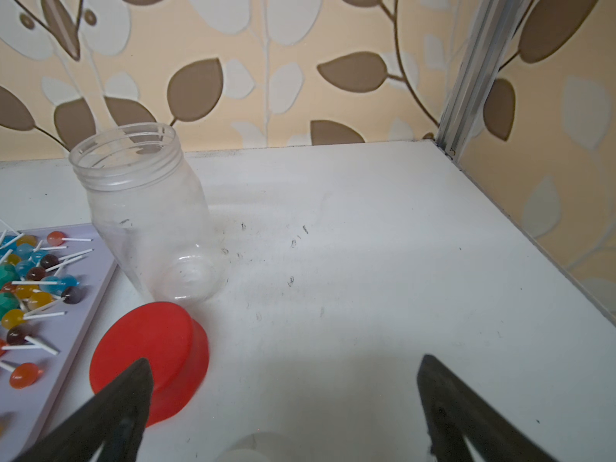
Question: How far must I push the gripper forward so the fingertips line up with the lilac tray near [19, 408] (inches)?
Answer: About 1.6 inches along the axis.

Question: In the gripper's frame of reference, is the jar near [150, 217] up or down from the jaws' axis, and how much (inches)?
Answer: For the arm to point straight at the jar near [150, 217], its up/down shift in the gripper's own frame is 0.8 inches up.

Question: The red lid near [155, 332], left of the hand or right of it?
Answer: That's left.

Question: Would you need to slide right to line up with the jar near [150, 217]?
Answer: nope

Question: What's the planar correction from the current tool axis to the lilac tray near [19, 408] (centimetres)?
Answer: Go 17.3 centimetres left and 9.0 centimetres down.

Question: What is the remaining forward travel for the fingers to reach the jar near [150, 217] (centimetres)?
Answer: Estimated 8.4 centimetres.

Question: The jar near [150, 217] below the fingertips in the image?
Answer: Nope.

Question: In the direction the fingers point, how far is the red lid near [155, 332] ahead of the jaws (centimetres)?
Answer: 6.4 centimetres.

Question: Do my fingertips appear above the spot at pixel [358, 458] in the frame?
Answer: Yep.

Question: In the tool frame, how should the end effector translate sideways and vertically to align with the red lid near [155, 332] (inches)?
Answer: It's 3.4 inches left and 2.0 inches down in the gripper's frame.

